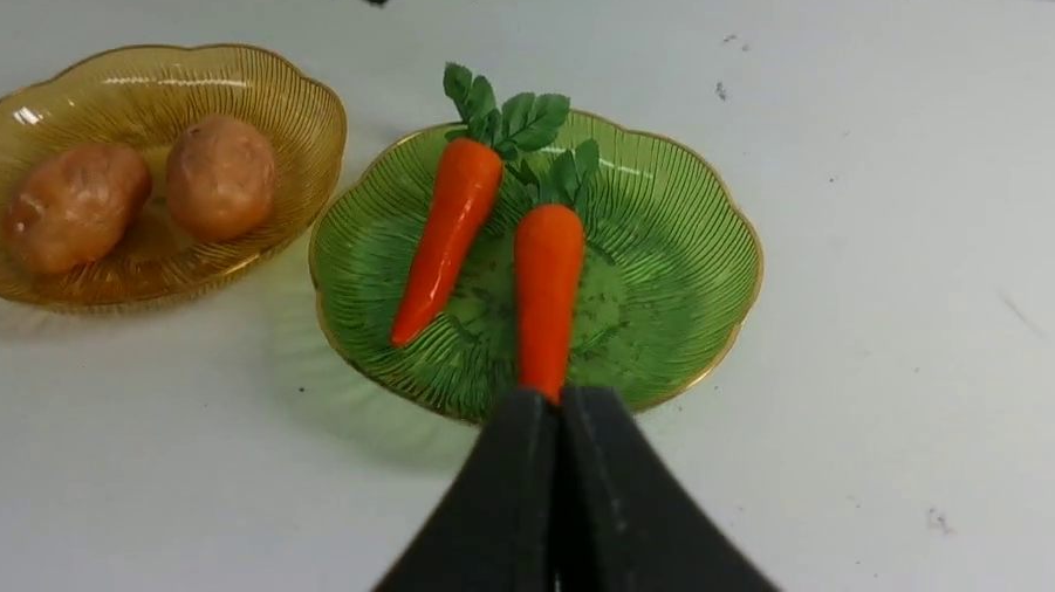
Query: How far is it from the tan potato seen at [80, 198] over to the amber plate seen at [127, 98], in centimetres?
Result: 11.5 cm
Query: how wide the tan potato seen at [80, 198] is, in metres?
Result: Maybe 0.057 m.
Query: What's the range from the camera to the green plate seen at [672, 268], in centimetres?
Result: I'd say 57.7 cm.
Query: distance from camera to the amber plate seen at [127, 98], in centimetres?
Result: Approximately 64.8 cm.
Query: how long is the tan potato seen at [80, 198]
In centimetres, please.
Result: It's about 8.0 cm long.
